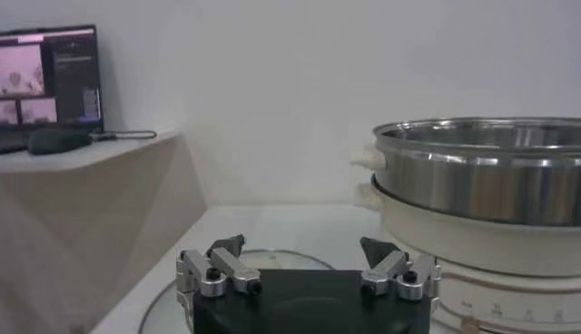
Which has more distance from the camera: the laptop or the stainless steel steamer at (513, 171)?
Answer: Looking at the stainless steel steamer at (513, 171) and the laptop, the one further back is the laptop.
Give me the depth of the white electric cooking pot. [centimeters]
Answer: The white electric cooking pot lies at roughly 27.5 cm from the camera.
